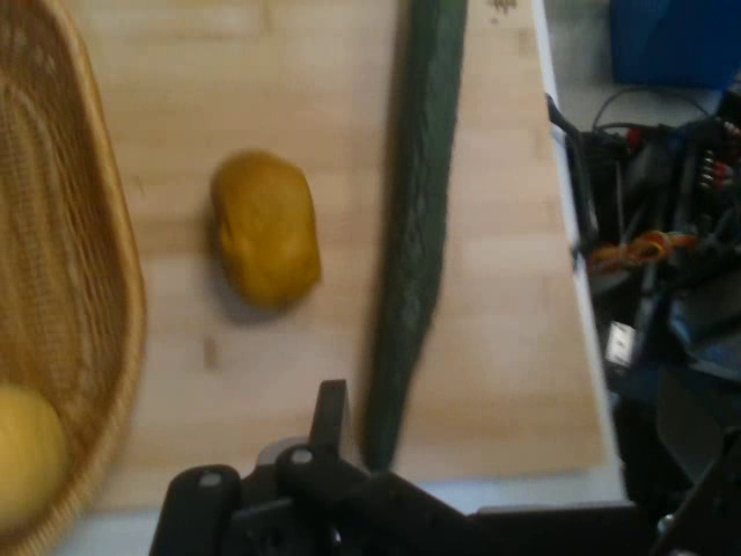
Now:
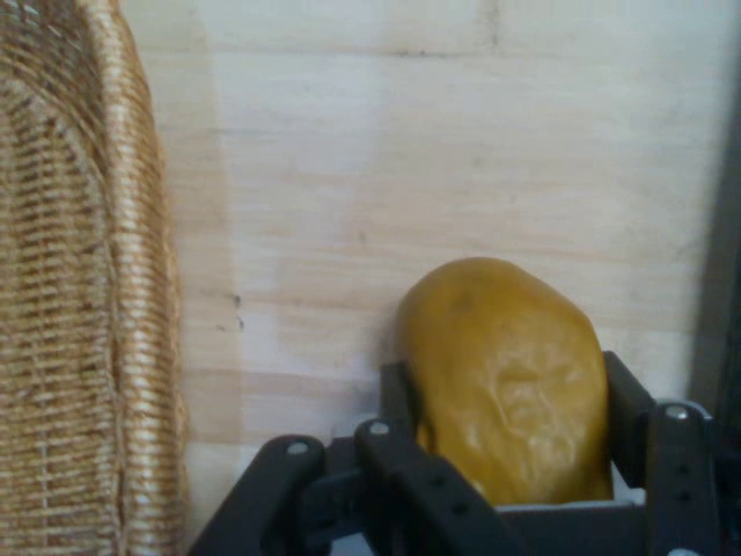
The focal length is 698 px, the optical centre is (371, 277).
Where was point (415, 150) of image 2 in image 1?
[231, 87]
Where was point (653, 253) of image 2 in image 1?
[360, 131]
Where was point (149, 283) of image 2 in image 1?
[106, 138]
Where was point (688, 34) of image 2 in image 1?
[369, 20]
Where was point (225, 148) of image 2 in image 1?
[119, 92]
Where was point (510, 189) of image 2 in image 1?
[285, 104]
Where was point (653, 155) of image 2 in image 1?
[356, 83]
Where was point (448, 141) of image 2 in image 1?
[249, 81]
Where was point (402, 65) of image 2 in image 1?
[218, 41]
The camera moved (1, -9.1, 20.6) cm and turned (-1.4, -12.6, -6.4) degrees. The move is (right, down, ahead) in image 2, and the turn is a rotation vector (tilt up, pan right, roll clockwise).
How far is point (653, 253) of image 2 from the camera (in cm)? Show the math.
In image 1: (360, 131)
Lens distortion: small
Corrected for the turn = (360, 131) rotated by (1.4, 12.6, 6.4) degrees = (534, 118)
Shift in y = 118 - 253 = -135 px
Pixels from centre = 118 - 277 = -159 px
Depth = (focal length * move down - pixels from centre * move ahead) / shift = (698 * (-9.1) - (-159) * 20.6) / (-135) = (-6351.8 - (-3275.4)) / (-135) = -3076.4 / (-135) = 22.8 cm
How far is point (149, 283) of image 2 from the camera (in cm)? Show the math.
In image 1: (106, 138)
Lens distortion: small
Corrected for the turn = (106, 138) rotated by (1.4, 12.6, 6.4) degrees = (286, 109)
Shift in y = 109 - 283 = -174 px
Pixels from centre = 109 - 277 = -168 px
Depth = (focal length * move down - pixels from centre * move ahead) / shift = (698 * (-9.1) - (-168) * 20.6) / (-174) = (-6351.8 - (-3460.8)) / (-174) = -2891 / (-174) = 16.6 cm
